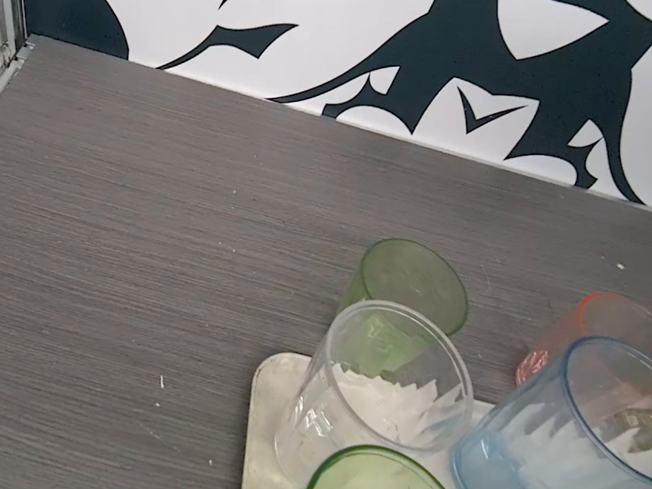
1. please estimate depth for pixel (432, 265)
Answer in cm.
From the lens, pixel (432, 265) is about 43.3 centimetres away.
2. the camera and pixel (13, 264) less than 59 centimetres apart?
yes
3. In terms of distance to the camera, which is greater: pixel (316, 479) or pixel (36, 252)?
Of the two, pixel (316, 479) and pixel (36, 252), the farther is pixel (36, 252).
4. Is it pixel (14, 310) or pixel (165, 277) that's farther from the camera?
Given pixel (14, 310) and pixel (165, 277), the farther one from the lens is pixel (165, 277).
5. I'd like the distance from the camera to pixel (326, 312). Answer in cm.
The distance between the lens and pixel (326, 312) is 48.0 centimetres.
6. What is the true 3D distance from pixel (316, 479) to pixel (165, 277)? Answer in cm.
In the real scene, pixel (316, 479) and pixel (165, 277) are separated by 24.5 centimetres, point to point.
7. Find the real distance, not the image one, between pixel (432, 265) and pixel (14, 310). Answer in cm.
As the crow flies, pixel (432, 265) to pixel (14, 310) is 33.0 centimetres.
